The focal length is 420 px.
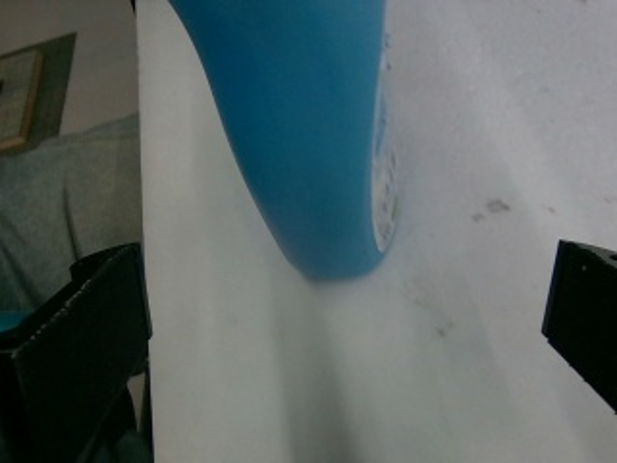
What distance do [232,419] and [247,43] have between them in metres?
0.136

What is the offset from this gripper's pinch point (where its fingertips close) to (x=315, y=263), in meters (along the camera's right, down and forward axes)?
(-0.004, 0.005, 0.042)

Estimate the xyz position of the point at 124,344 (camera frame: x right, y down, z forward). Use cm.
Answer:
(-3.8, 2.3, 8.4)

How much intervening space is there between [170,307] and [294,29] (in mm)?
142

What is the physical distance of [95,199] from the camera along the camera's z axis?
315 mm

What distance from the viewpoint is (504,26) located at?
8.88 inches

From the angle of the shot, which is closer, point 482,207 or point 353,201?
point 353,201

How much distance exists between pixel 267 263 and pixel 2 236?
23.1 centimetres

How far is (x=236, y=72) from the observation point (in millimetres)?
91

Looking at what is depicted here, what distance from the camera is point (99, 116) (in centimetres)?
127.1

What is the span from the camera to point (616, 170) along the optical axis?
6.99 inches

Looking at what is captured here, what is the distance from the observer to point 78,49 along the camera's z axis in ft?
4.792

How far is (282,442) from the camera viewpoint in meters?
0.155

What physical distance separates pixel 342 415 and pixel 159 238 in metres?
0.120

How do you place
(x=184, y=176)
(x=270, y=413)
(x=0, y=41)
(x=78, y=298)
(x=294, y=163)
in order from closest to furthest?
(x=78, y=298)
(x=294, y=163)
(x=270, y=413)
(x=184, y=176)
(x=0, y=41)

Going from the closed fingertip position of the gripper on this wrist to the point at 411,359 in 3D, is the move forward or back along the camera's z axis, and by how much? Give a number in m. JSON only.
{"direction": "forward", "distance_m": 0.047}

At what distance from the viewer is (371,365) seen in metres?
0.161

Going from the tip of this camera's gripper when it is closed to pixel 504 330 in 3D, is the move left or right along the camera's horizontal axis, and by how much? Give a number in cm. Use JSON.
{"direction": "right", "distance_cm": 6.7}

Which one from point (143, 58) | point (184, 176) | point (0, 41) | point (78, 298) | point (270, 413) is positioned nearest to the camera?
point (78, 298)

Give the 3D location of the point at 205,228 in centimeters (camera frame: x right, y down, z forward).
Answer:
(-5.0, -0.1, 20.4)

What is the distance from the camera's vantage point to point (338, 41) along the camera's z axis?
0.088 m

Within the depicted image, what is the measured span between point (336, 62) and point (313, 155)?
24 mm

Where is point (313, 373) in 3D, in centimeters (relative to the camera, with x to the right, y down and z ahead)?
(0.2, 5.5, 16.4)

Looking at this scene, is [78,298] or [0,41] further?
[0,41]

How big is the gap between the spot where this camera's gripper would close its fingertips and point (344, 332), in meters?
0.066

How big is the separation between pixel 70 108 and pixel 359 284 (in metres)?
1.444

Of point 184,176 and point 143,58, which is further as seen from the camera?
point 143,58
